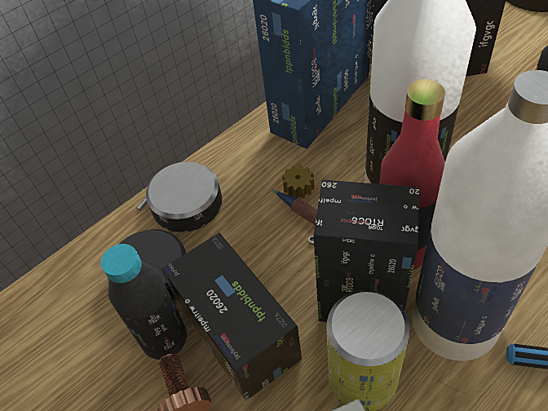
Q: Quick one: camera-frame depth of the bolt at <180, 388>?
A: 53.7cm
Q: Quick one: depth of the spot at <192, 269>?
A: 55.9cm
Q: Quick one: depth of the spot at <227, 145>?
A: 75.9cm
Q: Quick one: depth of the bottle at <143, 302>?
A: 50.2cm
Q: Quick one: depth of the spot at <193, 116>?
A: 116.8cm
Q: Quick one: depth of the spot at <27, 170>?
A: 96.1cm
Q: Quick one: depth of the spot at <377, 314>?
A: 46.5cm
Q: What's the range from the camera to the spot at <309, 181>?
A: 68.8cm
